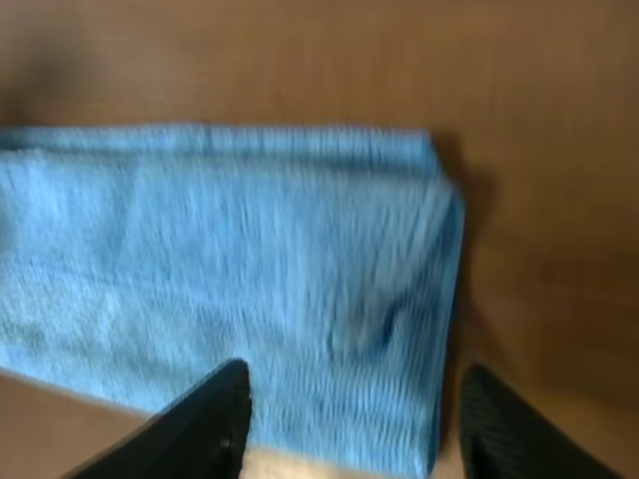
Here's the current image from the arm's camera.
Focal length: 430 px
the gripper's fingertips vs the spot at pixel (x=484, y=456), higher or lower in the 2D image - Higher.
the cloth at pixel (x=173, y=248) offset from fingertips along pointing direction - 8.5 centimetres.
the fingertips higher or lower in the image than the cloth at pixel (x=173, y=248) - Lower.
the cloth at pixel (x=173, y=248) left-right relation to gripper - Left.
